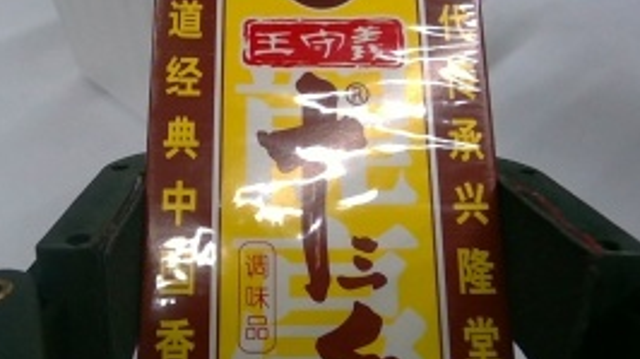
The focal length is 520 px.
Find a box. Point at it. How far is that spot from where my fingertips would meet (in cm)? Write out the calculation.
Where the fingertips would meet: pixel (312, 191), depth ≈ 11.2 cm
Box: pixel (326, 343), depth ≈ 7.2 cm
Forward = object depth - fingertip depth = 7.2 - 11.2 = -4.0 cm
Right of the fingertips ≈ -0.2 cm
Down from the fingertips ≈ 1.9 cm
Distance = sqrt(forward^2 + right^2 + down^2) = sqrt((-4.0)^2 + (-0.2)^2 + 1.9^2) = 4.4 cm
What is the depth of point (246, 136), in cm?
7.9
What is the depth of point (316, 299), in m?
0.074
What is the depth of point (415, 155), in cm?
7.8
